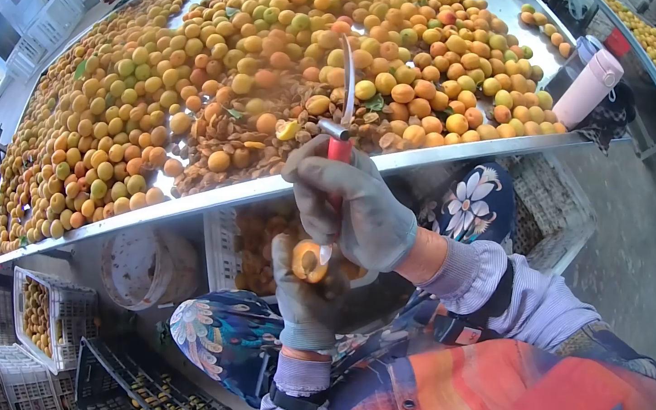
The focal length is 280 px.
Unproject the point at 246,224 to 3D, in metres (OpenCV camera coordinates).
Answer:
(-0.204, 0.049, 0.676)

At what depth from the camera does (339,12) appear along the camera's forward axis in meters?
0.541

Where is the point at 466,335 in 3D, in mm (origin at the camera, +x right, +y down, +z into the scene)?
(144, 137, 243)

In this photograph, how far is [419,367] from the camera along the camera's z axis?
23.0 cm

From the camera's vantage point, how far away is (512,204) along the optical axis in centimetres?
35.9

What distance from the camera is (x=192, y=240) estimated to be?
0.725 meters

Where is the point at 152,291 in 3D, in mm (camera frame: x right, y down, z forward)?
(-458, 220, 595)

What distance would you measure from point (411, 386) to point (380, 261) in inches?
5.27

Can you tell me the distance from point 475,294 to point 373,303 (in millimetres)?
557

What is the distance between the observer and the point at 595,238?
71.8cm

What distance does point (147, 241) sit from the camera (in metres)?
0.830

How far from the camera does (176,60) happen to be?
49.3cm

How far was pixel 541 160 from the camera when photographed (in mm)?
616

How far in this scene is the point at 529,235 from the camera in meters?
0.750
